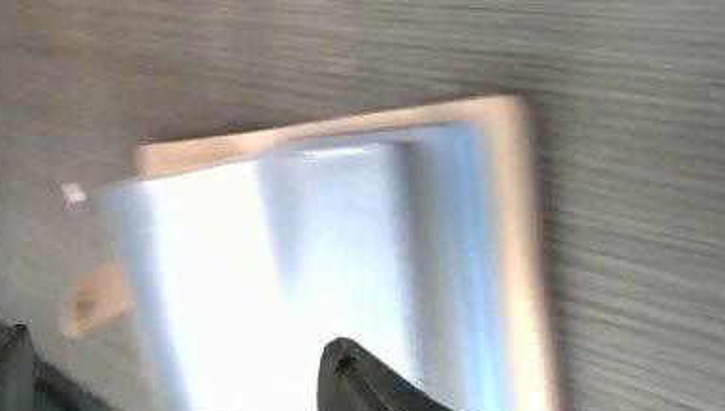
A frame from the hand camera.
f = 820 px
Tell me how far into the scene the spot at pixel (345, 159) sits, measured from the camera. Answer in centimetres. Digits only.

23.2

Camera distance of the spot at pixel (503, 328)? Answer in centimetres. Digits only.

21.6

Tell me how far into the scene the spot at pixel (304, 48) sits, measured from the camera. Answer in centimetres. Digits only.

25.2

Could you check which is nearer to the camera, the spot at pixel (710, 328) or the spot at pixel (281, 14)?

spot at pixel (710, 328)

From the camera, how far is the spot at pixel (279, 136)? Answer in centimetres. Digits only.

26.0

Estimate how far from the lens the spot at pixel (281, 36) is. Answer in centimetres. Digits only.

25.6

